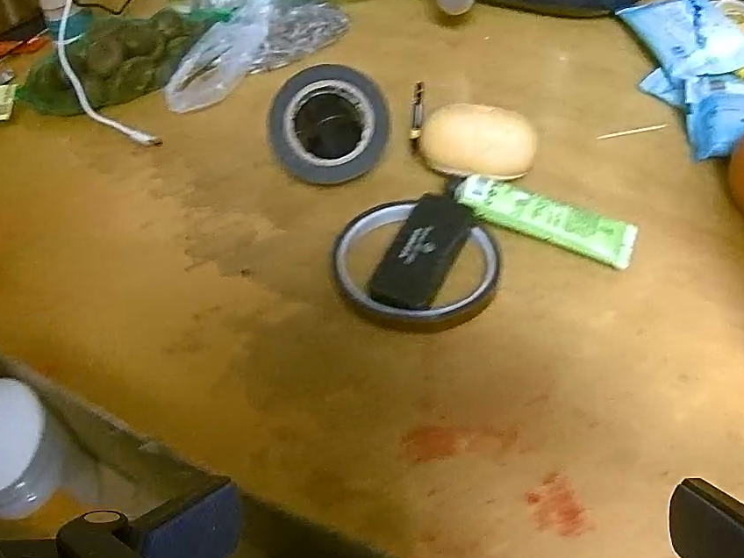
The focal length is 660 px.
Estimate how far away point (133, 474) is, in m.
0.250
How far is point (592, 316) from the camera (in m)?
0.343
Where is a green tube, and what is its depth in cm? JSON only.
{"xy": [564, 225], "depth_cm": 35.7}
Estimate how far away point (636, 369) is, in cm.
32.3
